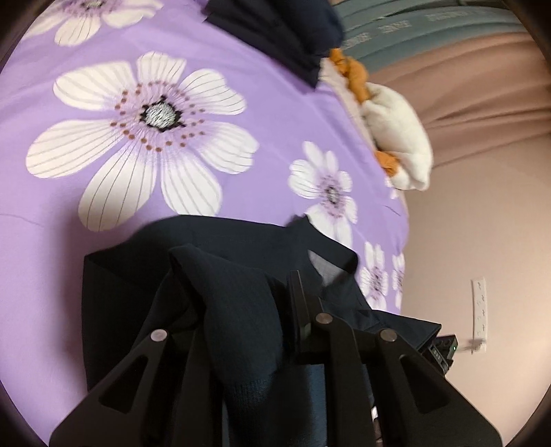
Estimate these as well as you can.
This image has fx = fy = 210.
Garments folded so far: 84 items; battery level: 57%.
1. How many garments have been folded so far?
So far, 84 items have been folded.
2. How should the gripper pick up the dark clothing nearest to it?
Pinch a fold of the fabric gently and lift it slowly so it doesn't snag or drag other cloth along.
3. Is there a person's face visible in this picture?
No, there is no person's face visible in this picture.
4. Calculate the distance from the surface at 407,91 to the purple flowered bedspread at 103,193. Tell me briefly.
141.3 centimeters or so.
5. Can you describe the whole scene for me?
A dark gripper reaches over dark clothing lying on a purple fabric printed with large white flowers. More dark folded cloth and a white and orange soft-looking item sit toward the far edge. Beyond that is a plain beige surface with a white fixture on it.
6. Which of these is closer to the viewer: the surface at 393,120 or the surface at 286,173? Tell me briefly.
The nearer one is the surface at 286,173.
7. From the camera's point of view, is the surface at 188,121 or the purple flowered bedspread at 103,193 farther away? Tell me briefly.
The surface at 188,121 is further away.
